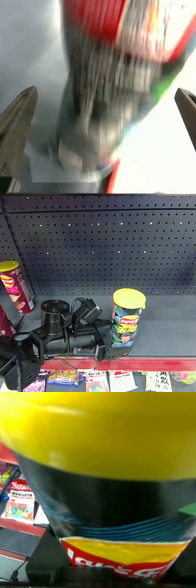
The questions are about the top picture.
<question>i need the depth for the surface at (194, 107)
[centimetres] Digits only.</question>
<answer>10.5</answer>
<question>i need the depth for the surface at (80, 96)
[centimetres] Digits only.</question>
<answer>10.1</answer>
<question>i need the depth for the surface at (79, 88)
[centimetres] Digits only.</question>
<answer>9.9</answer>
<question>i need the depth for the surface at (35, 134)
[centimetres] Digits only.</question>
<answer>18.0</answer>
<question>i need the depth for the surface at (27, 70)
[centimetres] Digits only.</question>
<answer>22.9</answer>
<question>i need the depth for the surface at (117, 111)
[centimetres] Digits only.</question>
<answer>10.2</answer>
